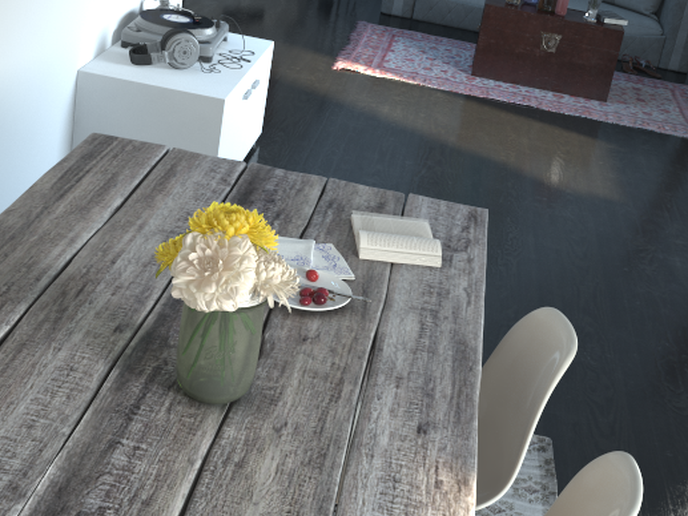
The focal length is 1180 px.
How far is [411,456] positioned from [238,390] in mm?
329

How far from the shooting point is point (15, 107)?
4.16 meters

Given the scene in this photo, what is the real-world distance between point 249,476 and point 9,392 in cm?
46

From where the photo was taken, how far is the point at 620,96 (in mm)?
7947

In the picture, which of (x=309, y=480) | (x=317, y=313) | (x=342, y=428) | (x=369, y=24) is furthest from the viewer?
(x=369, y=24)

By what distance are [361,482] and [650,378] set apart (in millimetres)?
2482

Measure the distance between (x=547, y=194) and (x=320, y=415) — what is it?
3.90 meters

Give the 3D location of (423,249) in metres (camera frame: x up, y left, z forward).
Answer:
(0.02, -0.19, 2.86)

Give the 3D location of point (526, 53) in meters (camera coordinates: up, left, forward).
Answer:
(1.34, -1.20, 7.69)

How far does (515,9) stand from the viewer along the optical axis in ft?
24.9

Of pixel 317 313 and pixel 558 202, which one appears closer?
pixel 317 313

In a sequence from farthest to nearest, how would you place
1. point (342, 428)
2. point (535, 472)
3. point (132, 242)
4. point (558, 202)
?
point (558, 202)
point (535, 472)
point (132, 242)
point (342, 428)

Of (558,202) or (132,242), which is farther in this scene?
(558,202)

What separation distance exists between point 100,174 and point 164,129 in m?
1.80

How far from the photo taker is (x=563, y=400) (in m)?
3.97

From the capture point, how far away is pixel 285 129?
20.1ft

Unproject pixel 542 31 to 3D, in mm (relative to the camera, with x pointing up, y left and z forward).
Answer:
(1479, -1293, 7614)

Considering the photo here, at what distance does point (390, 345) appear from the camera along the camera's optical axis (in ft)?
8.06

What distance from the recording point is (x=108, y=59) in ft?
16.3

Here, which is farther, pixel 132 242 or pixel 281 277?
pixel 132 242

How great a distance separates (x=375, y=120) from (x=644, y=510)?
350 centimetres

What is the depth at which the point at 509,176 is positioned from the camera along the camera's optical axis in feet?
19.8

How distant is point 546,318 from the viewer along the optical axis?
271 centimetres
